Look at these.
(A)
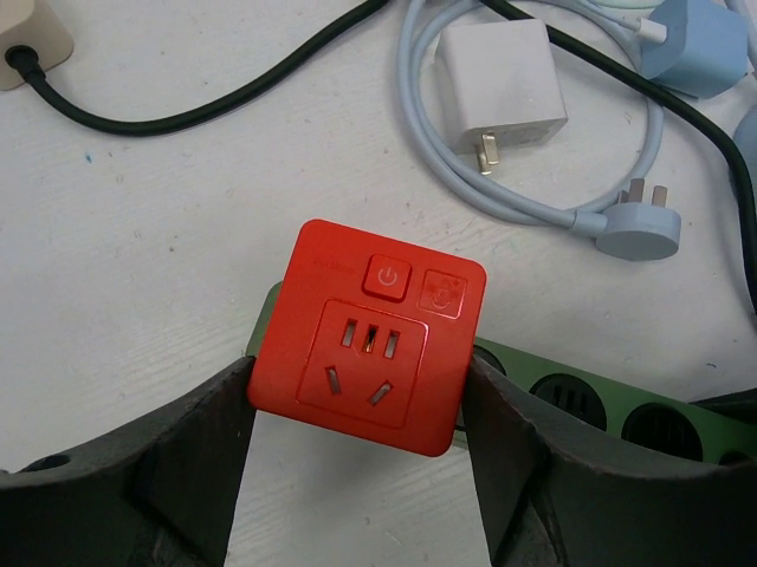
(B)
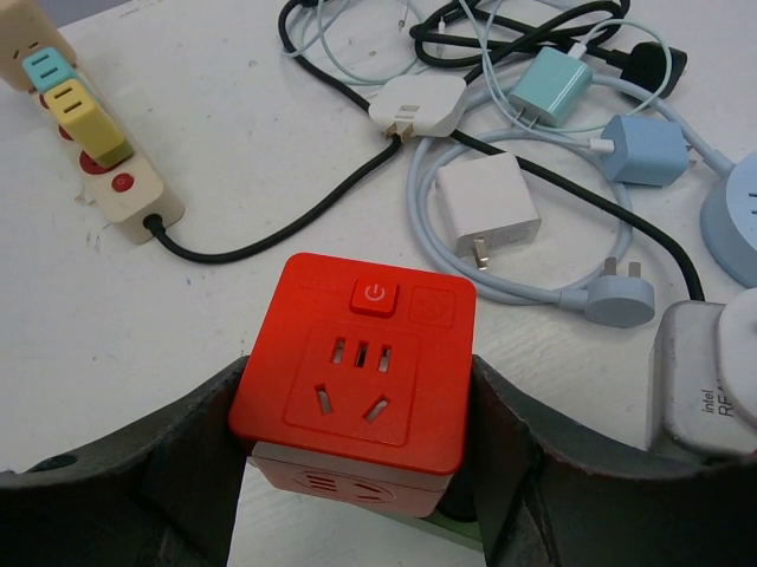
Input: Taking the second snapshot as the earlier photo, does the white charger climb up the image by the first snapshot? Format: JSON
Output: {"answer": "yes"}
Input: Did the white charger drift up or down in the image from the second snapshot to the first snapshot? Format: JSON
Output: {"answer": "up"}
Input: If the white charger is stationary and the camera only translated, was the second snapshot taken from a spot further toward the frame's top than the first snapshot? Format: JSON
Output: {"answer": "yes"}
